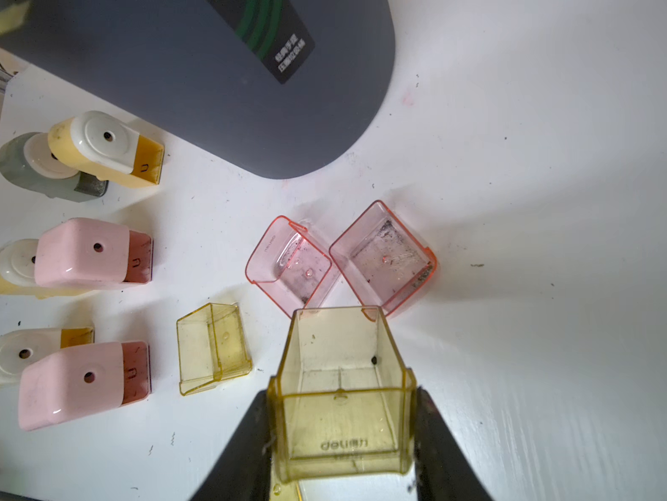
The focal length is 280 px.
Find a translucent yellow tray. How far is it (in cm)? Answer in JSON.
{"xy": [212, 351], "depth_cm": 25.1}
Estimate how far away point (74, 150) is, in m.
0.27
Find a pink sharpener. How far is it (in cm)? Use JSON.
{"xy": [88, 379], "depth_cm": 24.4}
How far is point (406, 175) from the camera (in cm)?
21.7
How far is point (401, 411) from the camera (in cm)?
8.0
